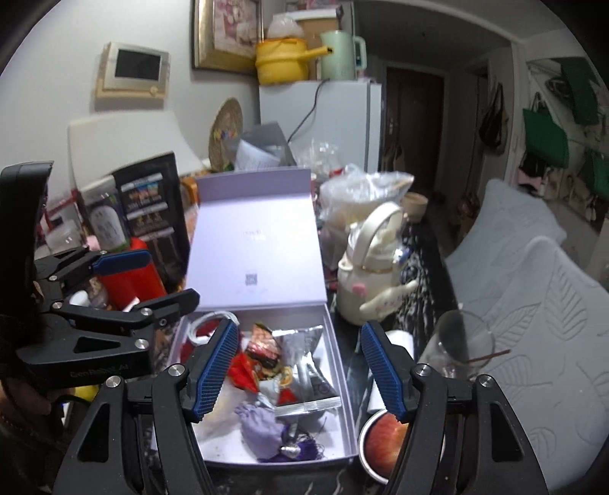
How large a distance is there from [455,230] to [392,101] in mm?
2189

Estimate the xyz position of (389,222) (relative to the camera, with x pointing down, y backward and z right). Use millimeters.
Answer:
(-50, -293, 120)

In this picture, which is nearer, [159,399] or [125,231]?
[159,399]

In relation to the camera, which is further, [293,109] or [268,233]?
[293,109]

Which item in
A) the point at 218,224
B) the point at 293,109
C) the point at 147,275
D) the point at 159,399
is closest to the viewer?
the point at 159,399

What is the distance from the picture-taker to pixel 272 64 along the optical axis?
0.678 meters

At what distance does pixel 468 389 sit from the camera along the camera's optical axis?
66mm

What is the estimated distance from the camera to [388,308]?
30.9cm

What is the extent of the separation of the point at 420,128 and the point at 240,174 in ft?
11.592

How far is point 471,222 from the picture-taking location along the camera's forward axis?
172.4 centimetres

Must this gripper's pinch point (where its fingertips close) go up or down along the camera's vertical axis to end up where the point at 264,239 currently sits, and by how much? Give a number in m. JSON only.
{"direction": "up", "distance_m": 0.071}

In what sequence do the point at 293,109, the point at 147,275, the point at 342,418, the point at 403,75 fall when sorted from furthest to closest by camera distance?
1. the point at 403,75
2. the point at 293,109
3. the point at 147,275
4. the point at 342,418

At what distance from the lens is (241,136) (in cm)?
52.6

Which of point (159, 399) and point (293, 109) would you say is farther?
point (293, 109)

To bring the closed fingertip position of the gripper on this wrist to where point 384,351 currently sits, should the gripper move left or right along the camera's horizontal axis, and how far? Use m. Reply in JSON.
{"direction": "right", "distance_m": 0.036}

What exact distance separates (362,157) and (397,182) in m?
0.561

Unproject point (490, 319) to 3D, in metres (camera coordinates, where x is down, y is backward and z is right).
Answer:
(0.117, -0.338, 0.377)

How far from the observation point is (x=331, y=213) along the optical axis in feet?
1.314

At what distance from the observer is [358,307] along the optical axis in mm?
327

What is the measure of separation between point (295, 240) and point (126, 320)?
0.309m

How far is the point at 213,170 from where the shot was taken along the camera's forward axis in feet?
1.870

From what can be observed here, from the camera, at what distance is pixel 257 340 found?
29.0 cm

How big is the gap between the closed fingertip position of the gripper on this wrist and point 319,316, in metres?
0.228

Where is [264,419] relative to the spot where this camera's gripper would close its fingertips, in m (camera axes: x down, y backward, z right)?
(0.133, -0.077, -0.039)

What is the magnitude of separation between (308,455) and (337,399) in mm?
75

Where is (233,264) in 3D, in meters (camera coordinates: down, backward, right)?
(0.007, -0.364, -0.106)

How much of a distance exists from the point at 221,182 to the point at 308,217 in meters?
0.178
